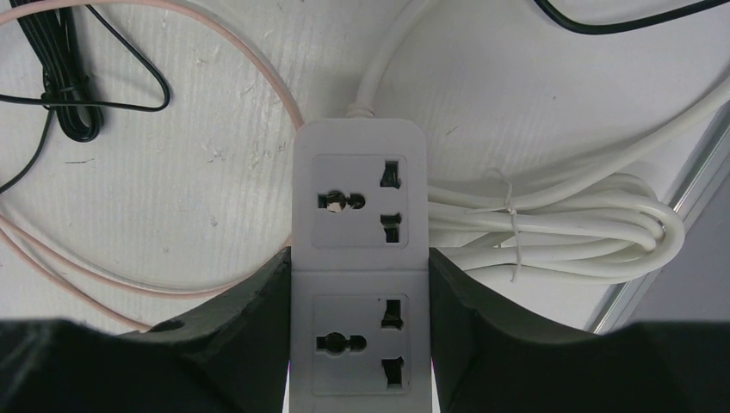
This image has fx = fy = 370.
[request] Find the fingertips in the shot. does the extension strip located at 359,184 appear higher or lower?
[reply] Higher.
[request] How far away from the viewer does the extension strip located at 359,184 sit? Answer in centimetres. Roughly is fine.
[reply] 13 centimetres.
